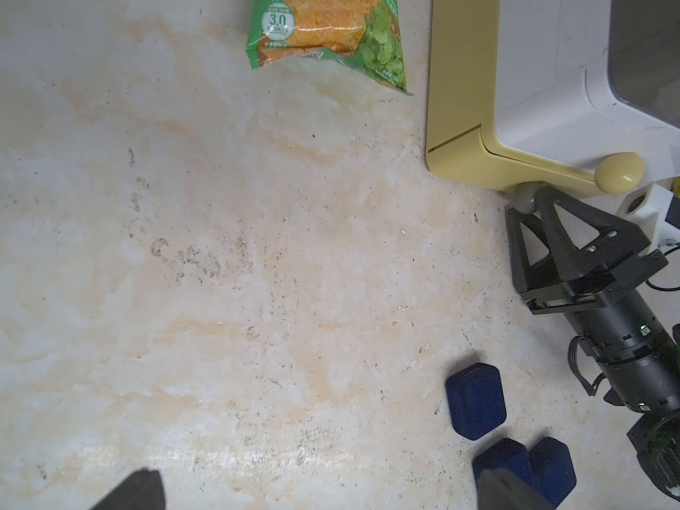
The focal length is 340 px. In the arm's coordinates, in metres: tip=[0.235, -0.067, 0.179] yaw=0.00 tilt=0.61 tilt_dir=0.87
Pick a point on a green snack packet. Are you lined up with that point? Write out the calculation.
Green snack packet: at (327, 4)
Spot straight below the gripper: (214, 357)
Offset right in the picture ≈ 0.063 m
Offset up in the picture ≈ 0.218 m
Picture right, in the arm's axes = (cos(yaw), sin(yaw)) = (cos(0.00), sin(0.00)) = (1.000, 0.000)
Picture up, in the arm's axes = (-sin(yaw), cos(yaw)) = (0.000, 1.000)
Move = offset right × picture right + offset up × picture up = 0.063 × (1.000, 0.000) + 0.218 × (0.000, 1.000) = (0.063, 0.218) m
Target = tip + move = (0.235, -0.067) + (0.063, 0.218) = (0.298, 0.151) m
Length of the move = √(0.063² + 0.218²) = 0.227 m
Lined up (within 0.02 m)? 0.227 ≥ 0.02, so no
